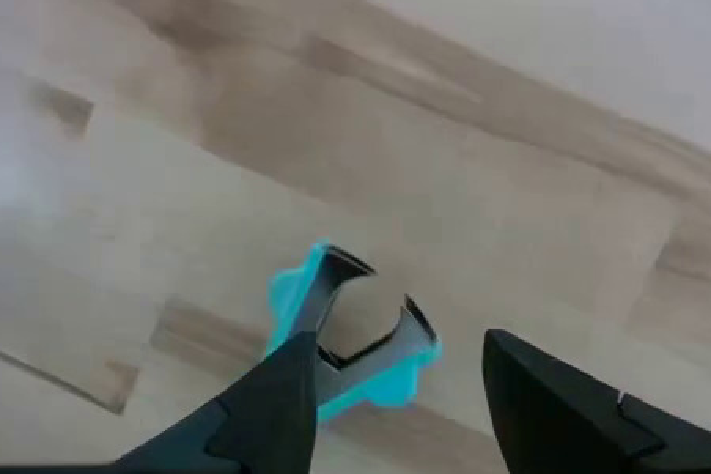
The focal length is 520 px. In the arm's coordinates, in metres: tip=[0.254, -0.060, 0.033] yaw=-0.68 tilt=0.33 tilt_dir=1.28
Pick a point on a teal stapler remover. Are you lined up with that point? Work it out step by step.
Teal stapler remover: at (378, 362)
Where the gripper would land: (417, 338)
Error right in the image: about -0.010 m
Error up in the image: about -0.007 m
Image right, in the arm's axes = (cos(yaw), sin(yaw)) = (cos(-0.68), sin(-0.68)) = (0.778, -0.629)
Image up, in the arm's axes = (-sin(yaw), cos(yaw)) = (0.629, 0.778)
Move = error right * image right + error up * image up = -0.010 * (0.778, -0.629) + (-0.007) * (0.629, 0.778) = (-0.012, 0.001) m
Target = tip + move = (0.254, -0.060) + (-0.012, 0.001) = (0.242, -0.059) m
Length of the move = sqrt((-0.012)^2 + 0.001^2) = 0.012 m
Lined up (within 0.02 m)? 0.012 < 0.02, so yes
